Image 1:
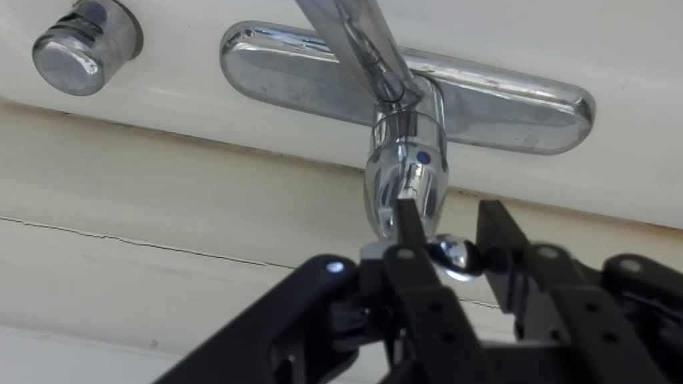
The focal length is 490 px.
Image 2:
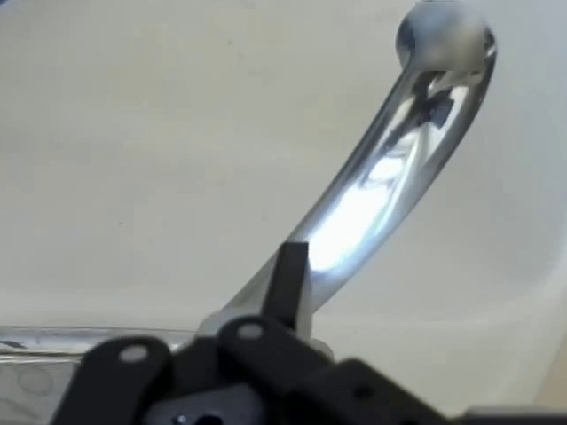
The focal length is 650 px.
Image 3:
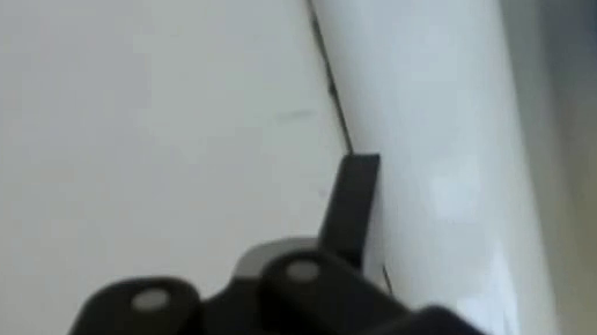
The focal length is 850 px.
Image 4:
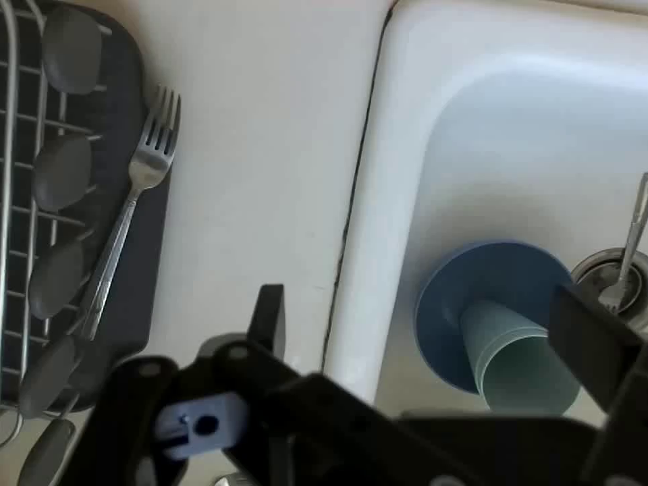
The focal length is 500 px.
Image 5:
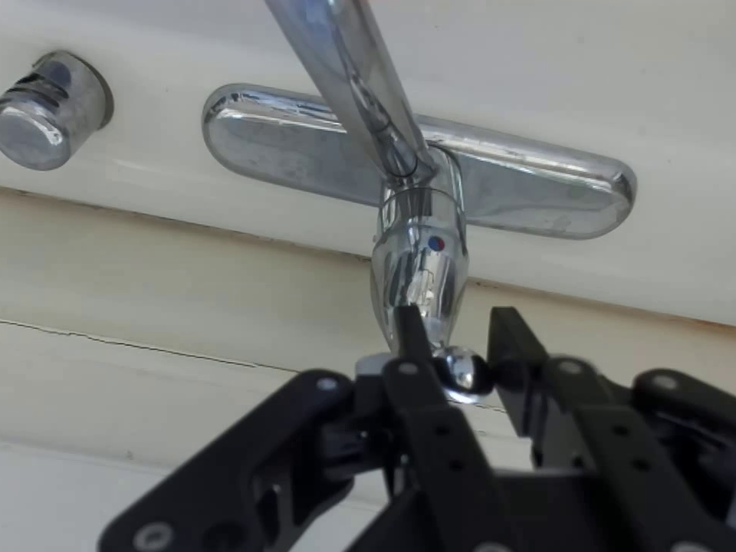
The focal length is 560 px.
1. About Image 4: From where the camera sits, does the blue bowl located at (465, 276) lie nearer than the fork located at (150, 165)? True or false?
False
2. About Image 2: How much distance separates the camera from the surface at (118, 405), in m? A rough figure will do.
0.10m
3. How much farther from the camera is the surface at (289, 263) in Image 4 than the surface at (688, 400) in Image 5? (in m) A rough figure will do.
0.27m
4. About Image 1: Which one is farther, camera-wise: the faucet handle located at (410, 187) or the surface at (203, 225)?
The surface at (203, 225)
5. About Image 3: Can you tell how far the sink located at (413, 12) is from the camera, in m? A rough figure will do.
0.20m
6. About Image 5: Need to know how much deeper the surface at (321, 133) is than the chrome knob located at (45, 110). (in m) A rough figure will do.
0.04m
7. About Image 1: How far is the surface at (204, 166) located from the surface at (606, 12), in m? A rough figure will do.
0.31m
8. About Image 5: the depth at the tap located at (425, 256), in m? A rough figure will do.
0.25m
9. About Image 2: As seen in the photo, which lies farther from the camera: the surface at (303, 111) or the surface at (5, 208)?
The surface at (303, 111)
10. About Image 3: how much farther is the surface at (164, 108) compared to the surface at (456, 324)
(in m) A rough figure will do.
0.14m
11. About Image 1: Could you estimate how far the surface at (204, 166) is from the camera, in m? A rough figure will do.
0.40m
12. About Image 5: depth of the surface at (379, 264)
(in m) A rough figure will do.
0.27m
